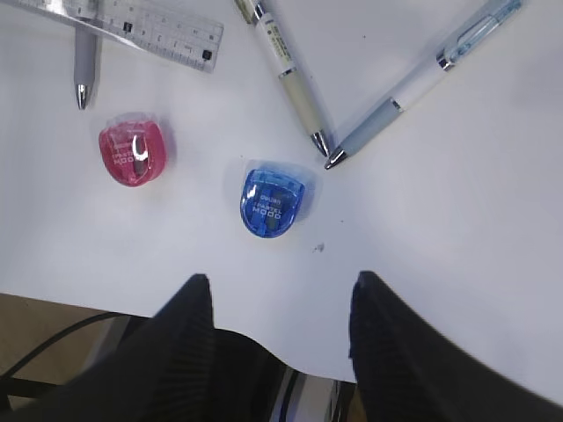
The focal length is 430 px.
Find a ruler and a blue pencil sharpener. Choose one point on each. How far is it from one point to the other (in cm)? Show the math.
Ruler: at (155, 26), depth ≈ 26.5 cm
Blue pencil sharpener: at (273, 195), depth ≈ 26.3 cm
Offset in the image plane ≈ 12.5 cm
Depth offset = 26.5 − 26.3 = 0.2 cm
Straight-line distance = √(offset in the image plane² + depth offset²) = √(12.5² + 0.2²) = 12.5 cm
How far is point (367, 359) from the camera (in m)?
0.102
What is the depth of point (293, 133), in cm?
27.0
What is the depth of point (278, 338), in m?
0.309
